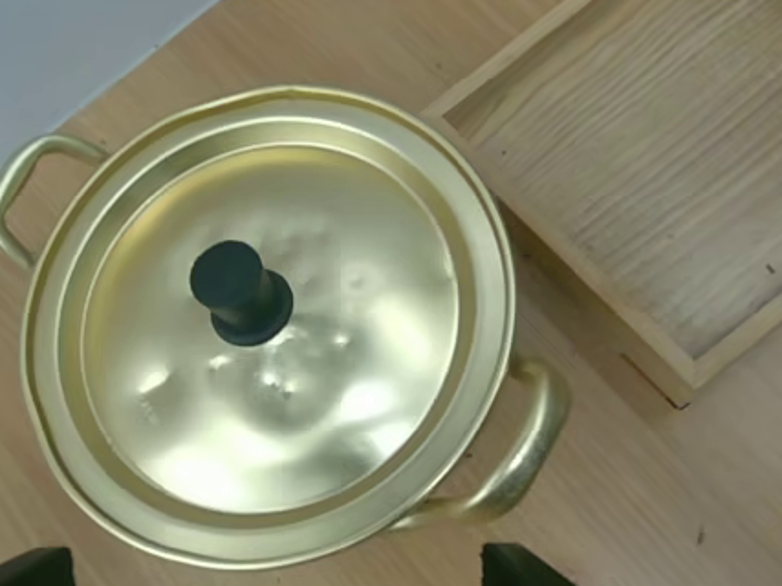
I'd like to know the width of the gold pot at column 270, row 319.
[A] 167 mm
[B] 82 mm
A

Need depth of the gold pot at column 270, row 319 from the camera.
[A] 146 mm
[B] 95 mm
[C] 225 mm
C

